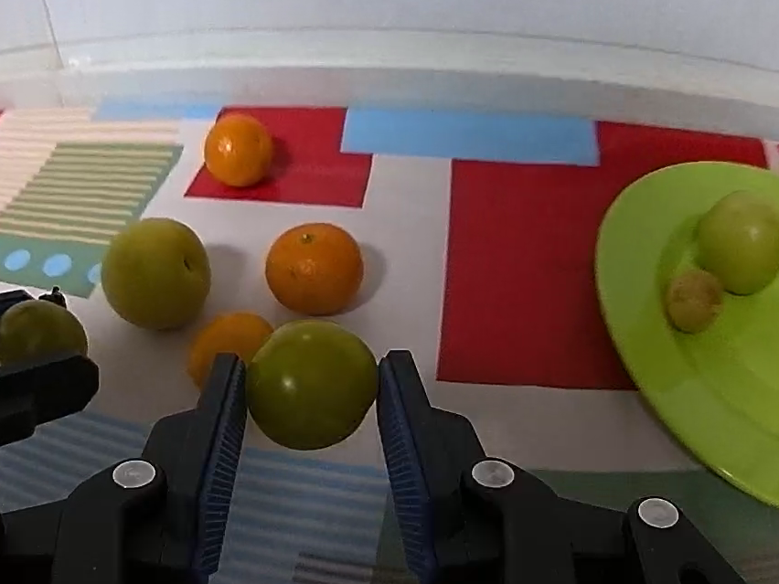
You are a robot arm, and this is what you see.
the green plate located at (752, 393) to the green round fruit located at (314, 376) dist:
203 millimeters.
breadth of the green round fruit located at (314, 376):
26 millimeters.
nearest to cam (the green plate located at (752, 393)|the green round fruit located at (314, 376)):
The green round fruit.
